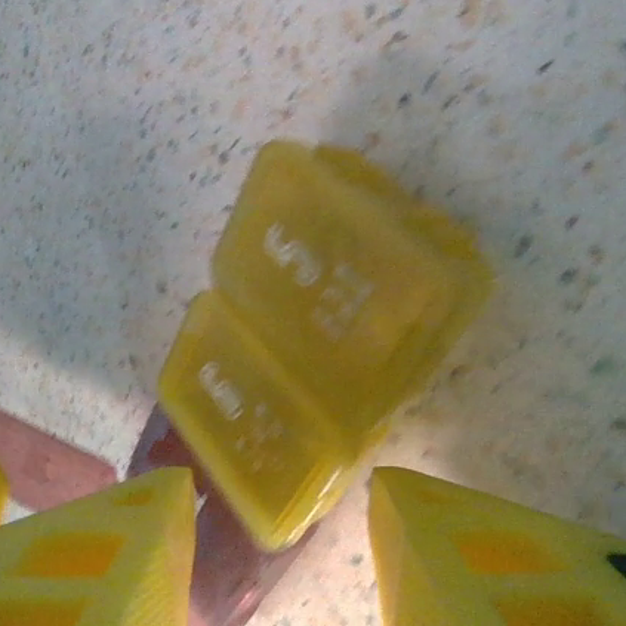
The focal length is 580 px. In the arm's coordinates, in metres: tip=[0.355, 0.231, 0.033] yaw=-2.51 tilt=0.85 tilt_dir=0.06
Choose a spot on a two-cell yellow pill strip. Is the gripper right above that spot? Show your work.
Two-cell yellow pill strip: pixel (314, 336)
Spot straight below the gripper: (281, 496)
Offset right in the picture ≈ 0.007 m
Offset up in the picture ≈ 0.027 m
Picture right, in the arm's axes = (cos(yaw), sin(yaw)) = (cos(-2.51), sin(-2.51)) = (-0.807, -0.590)
Picture up, in the arm's axes = (-sin(yaw), cos(yaw)) = (0.590, -0.807)
Move = offset right × picture right + offset up × picture up = 0.007 × (-0.807, -0.590) + 0.027 × (0.590, -0.807) = (0.010, -0.026) m
Target = tip + move = (0.355, 0.231) + (0.010, -0.026) = (0.365, 0.205) m
Distance to move = √(0.010² + (-0.026)²) = 0.028 m
Lined up (within 0.02 m)? 0.028 ≥ 0.02, so no
